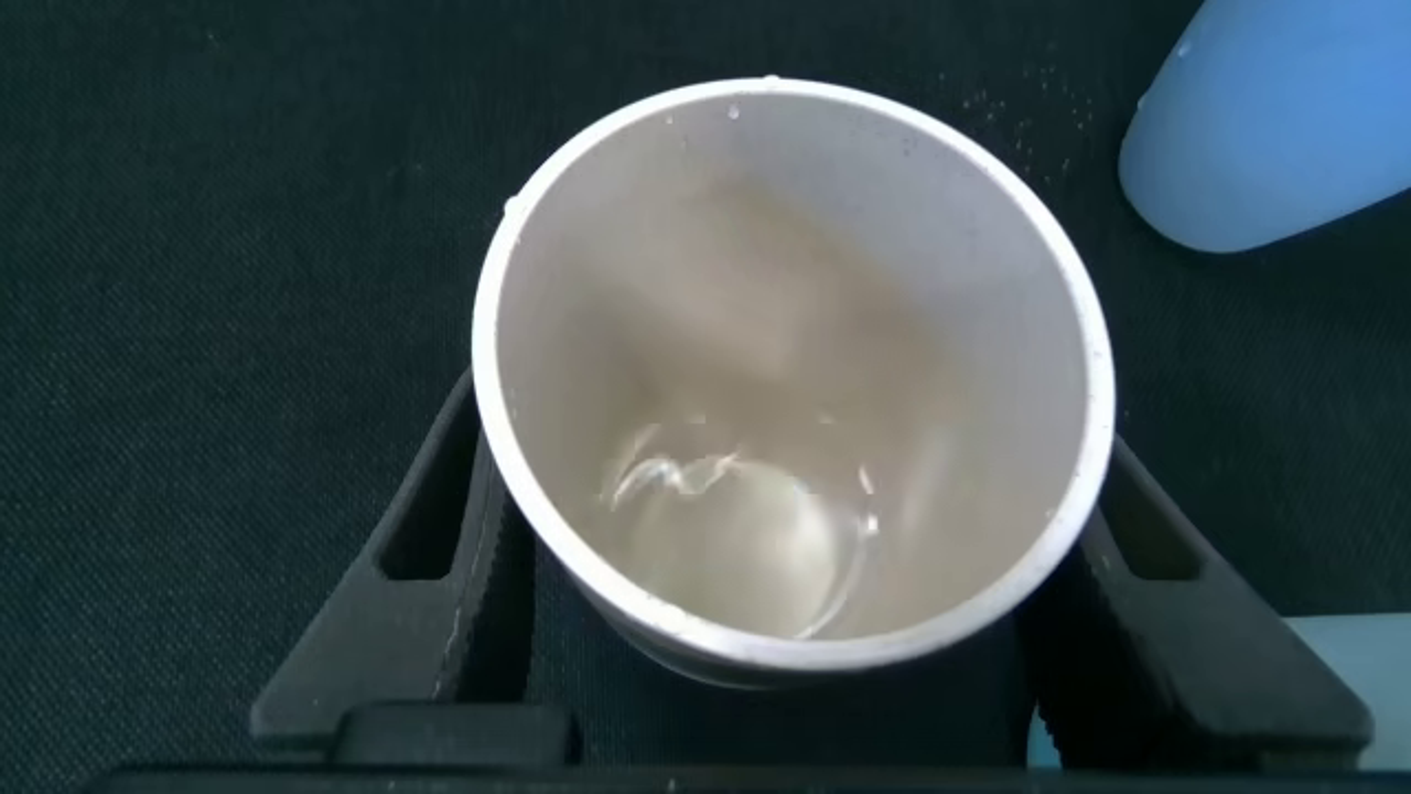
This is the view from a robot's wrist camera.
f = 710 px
<question>Is the width of the cup @ (790, 353) above 9.7cm? Write 1 for yes and 0 for no.</question>
<answer>0</answer>
<question>Give the depth of the cup @ (790, 353) relative to the camera. [cm]</question>
<answer>13.7</answer>
